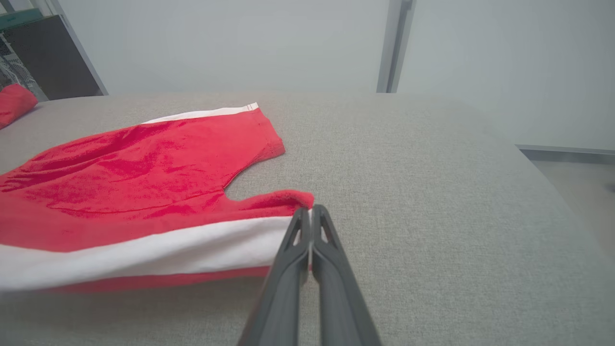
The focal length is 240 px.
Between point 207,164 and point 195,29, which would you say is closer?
point 207,164

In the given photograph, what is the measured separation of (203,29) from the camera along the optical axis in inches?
26.51

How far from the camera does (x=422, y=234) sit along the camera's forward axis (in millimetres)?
221

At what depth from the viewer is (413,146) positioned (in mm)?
317

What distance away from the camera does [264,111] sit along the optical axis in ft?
1.306

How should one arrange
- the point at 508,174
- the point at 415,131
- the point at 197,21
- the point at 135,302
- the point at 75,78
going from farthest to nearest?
the point at 75,78, the point at 197,21, the point at 415,131, the point at 508,174, the point at 135,302

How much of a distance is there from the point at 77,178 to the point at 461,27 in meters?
0.862

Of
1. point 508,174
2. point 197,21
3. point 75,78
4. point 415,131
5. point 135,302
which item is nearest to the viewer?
point 135,302

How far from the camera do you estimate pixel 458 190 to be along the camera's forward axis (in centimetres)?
25.9

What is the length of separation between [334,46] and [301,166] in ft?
1.827

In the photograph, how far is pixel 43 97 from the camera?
116.7 cm

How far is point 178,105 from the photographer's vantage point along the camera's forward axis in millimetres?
427

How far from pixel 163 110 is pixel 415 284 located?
0.461 meters

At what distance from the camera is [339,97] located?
0.446m

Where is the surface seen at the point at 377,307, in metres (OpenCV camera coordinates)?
(0.054, 0.087, 0.181)

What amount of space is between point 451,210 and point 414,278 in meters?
0.090

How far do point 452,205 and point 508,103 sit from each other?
74.9cm

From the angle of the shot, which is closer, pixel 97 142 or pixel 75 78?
pixel 97 142

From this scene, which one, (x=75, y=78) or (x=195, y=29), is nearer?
(x=195, y=29)

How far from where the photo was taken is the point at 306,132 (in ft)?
1.121

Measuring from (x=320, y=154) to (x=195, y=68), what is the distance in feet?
2.235

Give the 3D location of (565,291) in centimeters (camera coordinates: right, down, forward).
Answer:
(21.0, 8.0, 18.2)

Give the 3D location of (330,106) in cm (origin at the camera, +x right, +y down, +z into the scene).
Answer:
(4.0, -14.9, 41.0)
